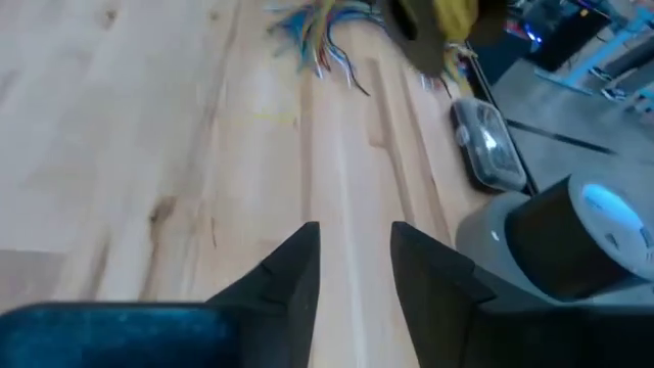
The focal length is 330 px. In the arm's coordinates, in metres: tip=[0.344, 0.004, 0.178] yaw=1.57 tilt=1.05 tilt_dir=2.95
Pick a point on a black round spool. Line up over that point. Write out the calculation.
Black round spool: at (570, 269)
Spot straight below the gripper: (261, 347)
Offset right in the image ≈ 0.238 m
Offset up in the image ≈ 0.058 m
Image right, in the arm's axes = (cos(yaw), sin(yaw)) = (cos(1.57), sin(1.57)) = (0.001, 1.000)
Image up, in the arm's axes = (-sin(yaw), cos(yaw)) = (-1.000, 0.001)
Move = offset right × image right + offset up × image up = 0.238 × (0.001, 1.000) + 0.058 × (-1.000, 0.001) = (-0.058, 0.238) m
Goal = tip + move = (0.344, 0.004) + (-0.058, 0.238) = (0.286, 0.242) m
Length of the move = √((-0.058)² + 0.238²) = 0.245 m
Already lined up (within 0.02 m)? 0.245 ≥ 0.02, so no
